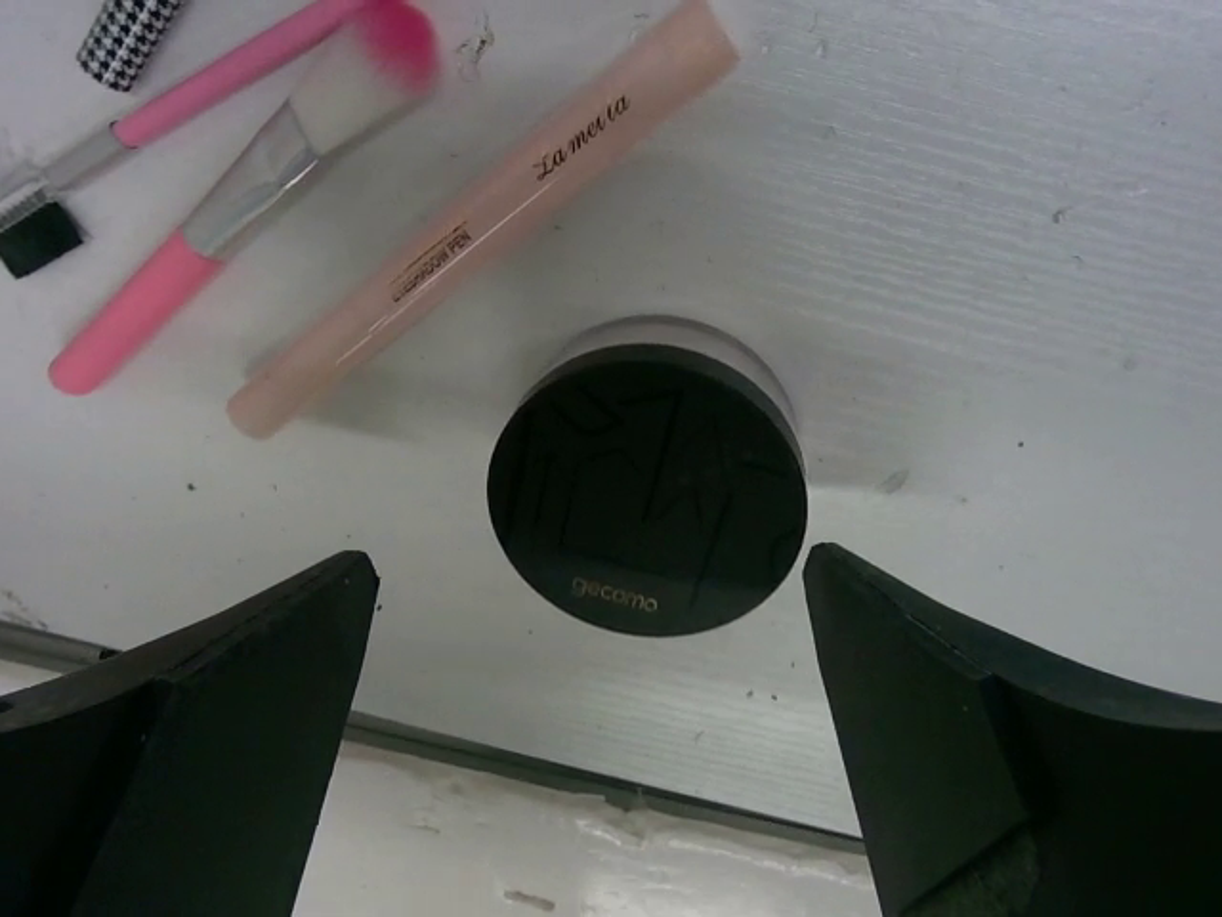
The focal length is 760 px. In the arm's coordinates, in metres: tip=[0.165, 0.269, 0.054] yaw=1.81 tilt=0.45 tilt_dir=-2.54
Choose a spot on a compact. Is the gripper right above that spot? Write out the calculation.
Compact: at (646, 482)
Where the gripper would land: (591, 552)
Offset right in the picture ≈ 0.011 m
Offset up in the picture ≈ 0.017 m
Picture right, in the arm's axes = (cos(yaw), sin(yaw)) = (cos(1.81), sin(1.81)) = (-0.237, 0.972)
Picture up, in the arm's axes = (-sin(yaw), cos(yaw)) = (-0.972, -0.237)
Move = offset right * picture right + offset up * picture up = 0.011 * (-0.237, 0.972) + 0.017 * (-0.972, -0.237) = (-0.019, 0.007) m
New position = tip + move = (0.165, 0.269) + (-0.019, 0.007) = (0.146, 0.276) m
Length of the move = sqrt((-0.019)^2 + 0.007^2) = 0.02025 m
Lined up (within 0.02 m)? 0.02025 >= 0.02, so no
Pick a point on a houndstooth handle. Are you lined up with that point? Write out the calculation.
Houndstooth handle: at (125, 37)
Where the gripper would land: (591, 552)
Offset right in the picture ≈ -0.089 m
Offset up in the picture ≈ 0.095 m
Picture right, in the arm's axes = (cos(yaw), sin(yaw)) = (cos(1.81), sin(1.81)) = (-0.237, 0.972)
Picture up, in the arm's axes = (-sin(yaw), cos(yaw)) = (-0.972, -0.237)
Move = offset right * picture right + offset up * picture up = -0.089 * (-0.237, 0.972) + 0.095 * (-0.972, -0.237) = (-0.071, -0.109) m
New position = tip + move = (0.165, 0.269) + (-0.071, -0.109) = (0.094, 0.160) m
Length of the move = sqrt((-0.071)^2 + (-0.109)^2) = 0.130 m
Lined up (within 0.02 m)? 0.130 >= 0.02, so no
